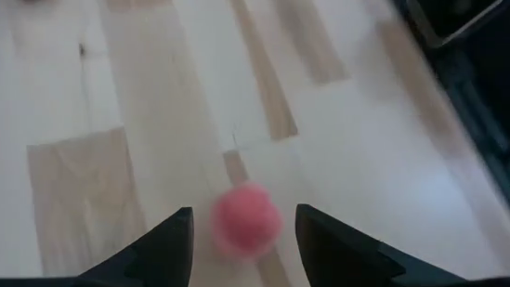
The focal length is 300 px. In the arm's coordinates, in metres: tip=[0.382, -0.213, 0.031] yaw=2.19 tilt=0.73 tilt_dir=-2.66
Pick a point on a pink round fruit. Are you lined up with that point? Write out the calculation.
Pink round fruit: pixel (246, 220)
Spot straight below the gripper: (233, 229)
Error right in the image: about 0.006 m
Error up in the image: about 0.003 m
Image right, in the arm's axes = (cos(yaw), sin(yaw)) = (cos(2.19), sin(2.19)) = (-0.580, 0.814)
Image up, in the arm's axes = (-sin(yaw), cos(yaw)) = (-0.814, -0.580)
Move = error right * image right + error up * image up = 0.006 * (-0.580, 0.814) + 0.003 * (-0.814, -0.580) = (-0.006, 0.003) m
New position = tip + move = (0.382, -0.213) + (-0.006, 0.003) = (0.376, -0.210) m
Distance to move = sqrt((-0.006)^2 + 0.003^2) = 0.007 m
Lined up (within 0.02 m)? 0.007 < 0.02, so yes
